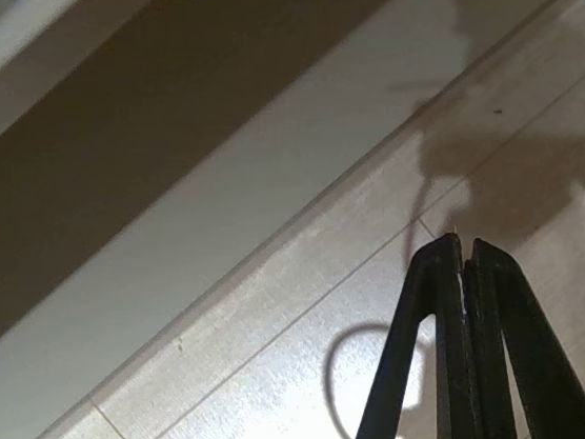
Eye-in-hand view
Input: For this image, is pixel [308, 378] less than 0.3 m away from the camera?
1) No 2) Yes
Output: 1
Input: For this image, determine the depth of pixel [150, 255].
1) 0.51 m 2) 1.01 m
Output: 1
Input: How far is pixel [324, 383] from pixel [150, 255]?
1) 0.11 m 2) 0.17 m 3) 0.28 m
Output: 2
Input: Taking depth into account, what's the distance between pixel [525, 243] and pixel [308, 378]?
1) 0.21 m 2) 0.37 m
Output: 1
Input: how about pixel [193, 10], is it farther than 0.96 m from the camera
1) No 2) Yes
Output: 1
Input: Under 0.86 m from the camera, pixel [324, 383]?
1) No 2) Yes
Output: 2
Input: Check whether the distance from the camera to pixel [176, 110] is below 0.29 m.
1) No 2) Yes
Output: 1
